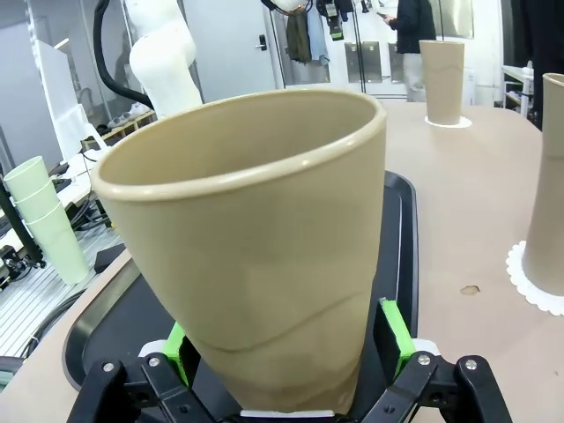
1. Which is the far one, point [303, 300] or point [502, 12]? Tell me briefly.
Probably point [502, 12].
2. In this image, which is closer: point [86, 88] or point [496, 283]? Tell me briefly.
It's point [496, 283].
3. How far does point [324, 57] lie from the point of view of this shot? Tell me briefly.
11 feet, roughly.
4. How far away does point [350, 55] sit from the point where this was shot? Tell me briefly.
Depth: 11 feet.
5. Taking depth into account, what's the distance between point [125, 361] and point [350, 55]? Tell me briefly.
Looks like 13 feet.
